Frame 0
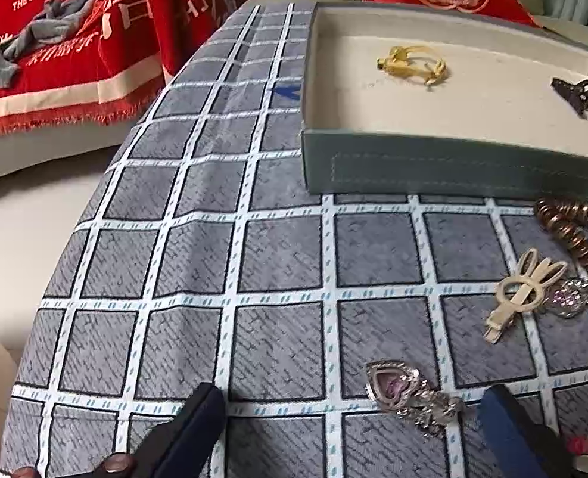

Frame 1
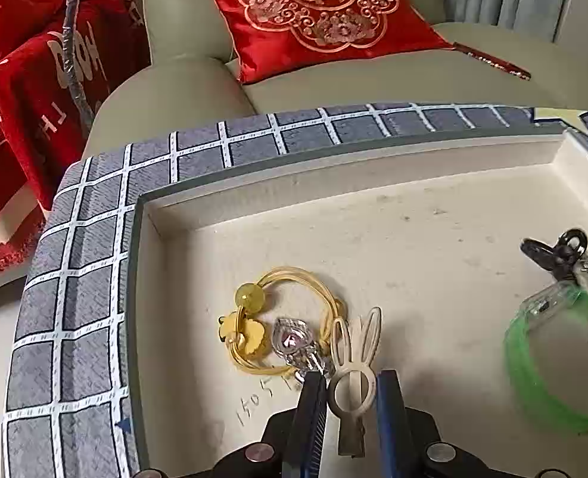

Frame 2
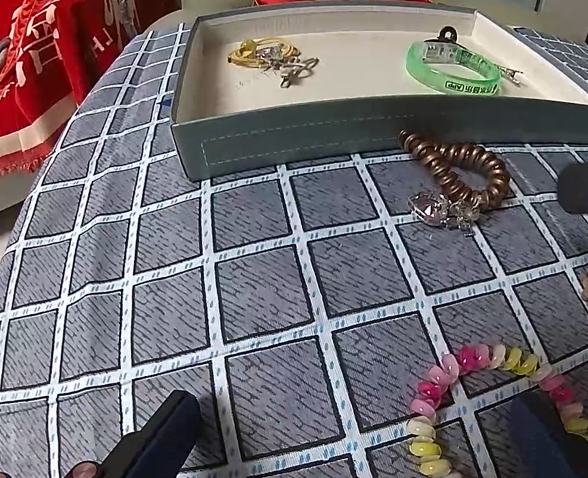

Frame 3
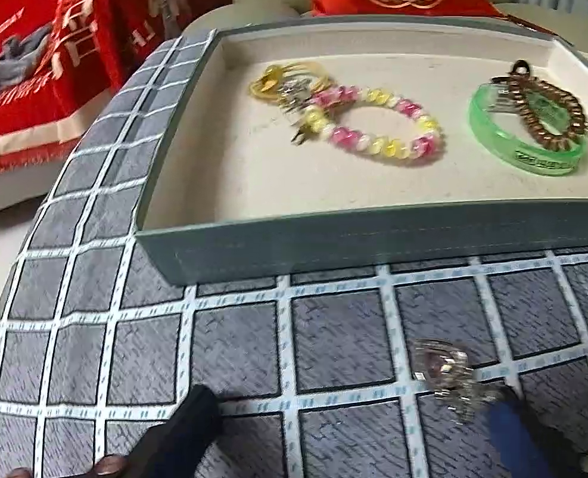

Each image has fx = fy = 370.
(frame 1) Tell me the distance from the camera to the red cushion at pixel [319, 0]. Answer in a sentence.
I'd say 584 mm.
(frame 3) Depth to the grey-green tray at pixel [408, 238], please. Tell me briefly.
Maybe 128 mm.
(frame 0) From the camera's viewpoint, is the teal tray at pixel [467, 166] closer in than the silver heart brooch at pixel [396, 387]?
no
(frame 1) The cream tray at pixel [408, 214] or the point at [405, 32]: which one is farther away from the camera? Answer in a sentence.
The point at [405, 32] is deeper.
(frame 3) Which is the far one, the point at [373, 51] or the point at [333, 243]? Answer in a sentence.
My answer is the point at [373, 51].
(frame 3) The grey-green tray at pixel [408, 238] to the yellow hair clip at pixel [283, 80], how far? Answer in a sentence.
The distance is about 168 mm.
